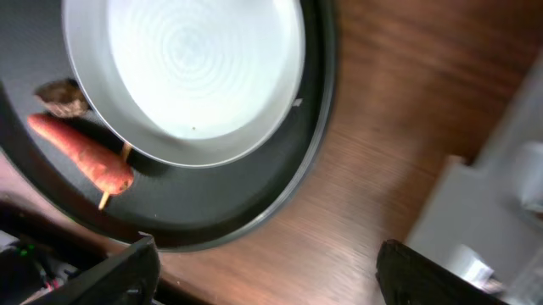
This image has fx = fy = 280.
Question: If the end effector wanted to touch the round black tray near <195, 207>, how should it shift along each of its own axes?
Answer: Left 7.6 centimetres, then down 9.6 centimetres, then forward 15.9 centimetres

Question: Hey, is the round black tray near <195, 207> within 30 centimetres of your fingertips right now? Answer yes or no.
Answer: Yes

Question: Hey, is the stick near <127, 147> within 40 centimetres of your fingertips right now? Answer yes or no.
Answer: Yes

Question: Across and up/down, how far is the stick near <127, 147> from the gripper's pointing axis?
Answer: Left 14.0 centimetres, then down 3.7 centimetres

